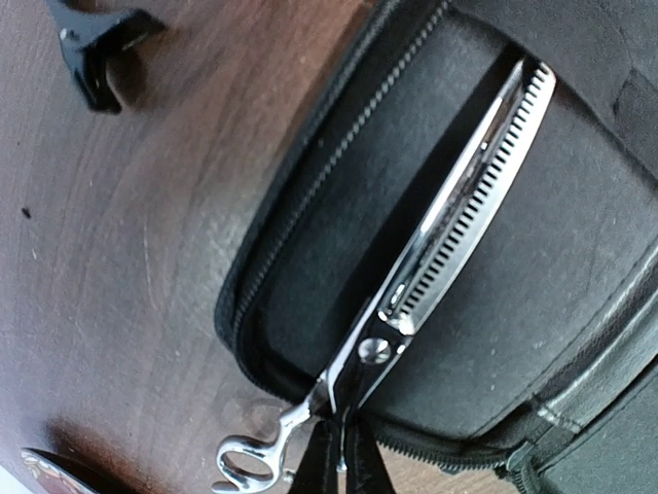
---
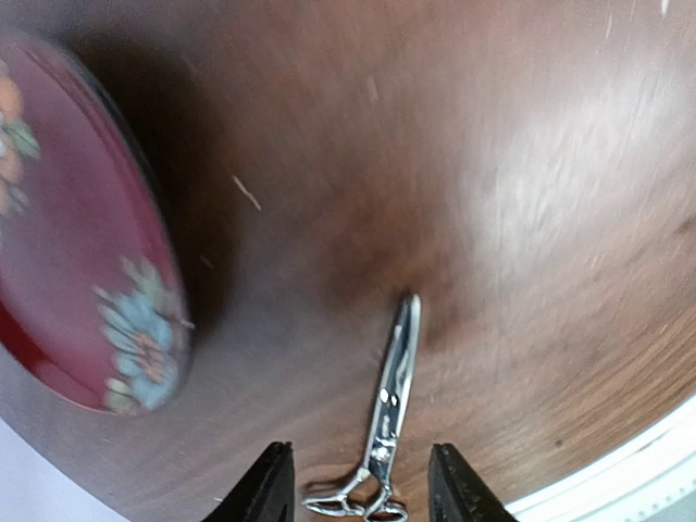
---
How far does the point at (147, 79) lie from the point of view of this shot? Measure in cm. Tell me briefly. 8.2 cm.
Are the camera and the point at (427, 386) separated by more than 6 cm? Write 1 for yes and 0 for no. 1
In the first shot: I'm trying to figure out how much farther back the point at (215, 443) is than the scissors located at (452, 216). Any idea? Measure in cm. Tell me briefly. Around 5.2 cm deeper.
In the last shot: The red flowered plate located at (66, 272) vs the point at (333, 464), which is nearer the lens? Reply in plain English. The red flowered plate located at (66, 272), by the look of it.
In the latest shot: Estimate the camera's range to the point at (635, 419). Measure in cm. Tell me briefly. 12.3 cm.
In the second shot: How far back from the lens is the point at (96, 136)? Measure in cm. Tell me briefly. Maybe 8.2 cm.
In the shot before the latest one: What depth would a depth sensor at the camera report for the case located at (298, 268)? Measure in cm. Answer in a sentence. That's 8.2 cm.
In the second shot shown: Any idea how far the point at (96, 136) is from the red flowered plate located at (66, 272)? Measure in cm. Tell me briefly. approx 6.0 cm
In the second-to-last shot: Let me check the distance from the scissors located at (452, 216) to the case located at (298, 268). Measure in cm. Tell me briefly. Looks like 3.7 cm.
